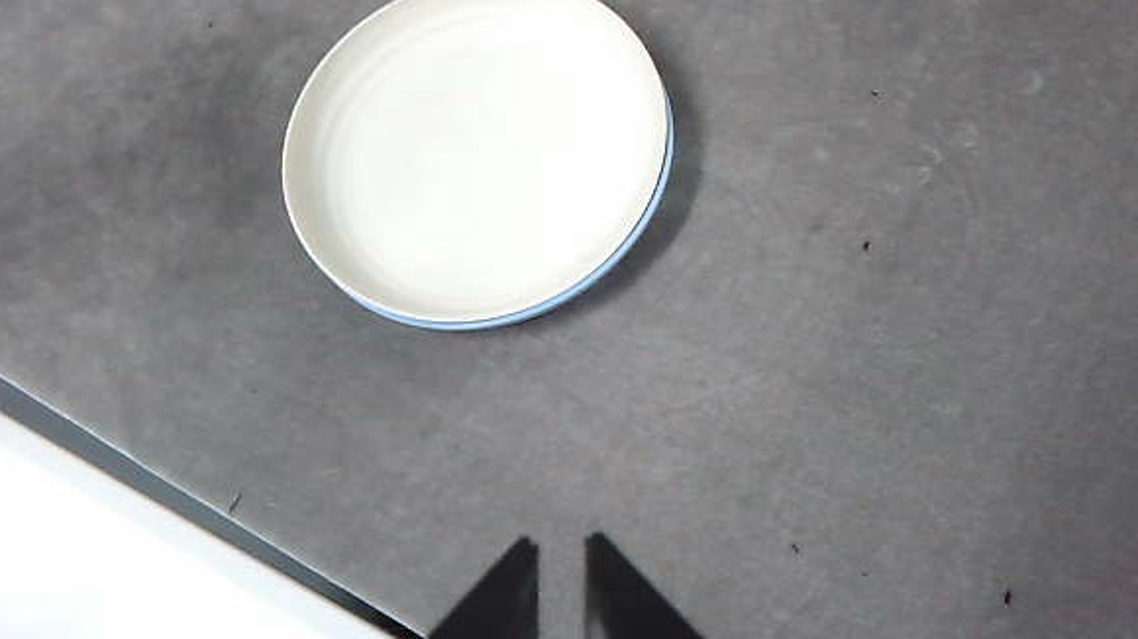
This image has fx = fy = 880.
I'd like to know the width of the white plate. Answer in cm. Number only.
20.0
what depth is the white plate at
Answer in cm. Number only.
47.8
